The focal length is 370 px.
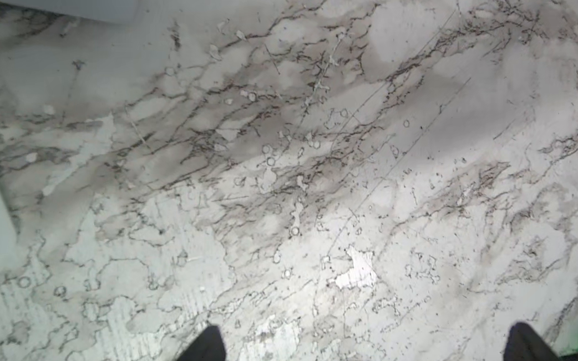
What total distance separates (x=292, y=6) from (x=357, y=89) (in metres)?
0.07

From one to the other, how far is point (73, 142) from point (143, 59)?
54 mm

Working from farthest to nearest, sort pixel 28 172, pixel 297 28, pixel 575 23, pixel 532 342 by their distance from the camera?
pixel 575 23 → pixel 297 28 → pixel 28 172 → pixel 532 342

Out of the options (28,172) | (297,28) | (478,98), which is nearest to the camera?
(28,172)

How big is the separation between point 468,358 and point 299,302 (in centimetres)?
17.1

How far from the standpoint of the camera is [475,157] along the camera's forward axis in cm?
29.6

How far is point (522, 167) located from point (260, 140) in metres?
0.24

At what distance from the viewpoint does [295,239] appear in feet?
0.85

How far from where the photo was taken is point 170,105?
9.00 inches

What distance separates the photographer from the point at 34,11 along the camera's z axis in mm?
206

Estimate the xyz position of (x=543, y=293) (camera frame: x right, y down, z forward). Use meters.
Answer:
(0.251, 0.105, 0.340)

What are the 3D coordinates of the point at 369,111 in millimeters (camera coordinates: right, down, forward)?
(60, -47, 264)

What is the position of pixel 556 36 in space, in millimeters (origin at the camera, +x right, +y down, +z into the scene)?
(259, -129, 308)

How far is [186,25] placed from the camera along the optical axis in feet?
0.74

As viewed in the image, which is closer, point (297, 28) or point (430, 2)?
point (297, 28)

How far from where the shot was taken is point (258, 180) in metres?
0.25

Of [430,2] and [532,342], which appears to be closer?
[532,342]

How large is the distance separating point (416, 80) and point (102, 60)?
8.06 inches

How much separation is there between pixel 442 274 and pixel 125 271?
0.741ft

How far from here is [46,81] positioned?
212 mm

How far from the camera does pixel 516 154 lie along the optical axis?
31.0 cm

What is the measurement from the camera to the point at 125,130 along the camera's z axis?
224mm

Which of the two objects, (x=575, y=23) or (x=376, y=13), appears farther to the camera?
(x=575, y=23)
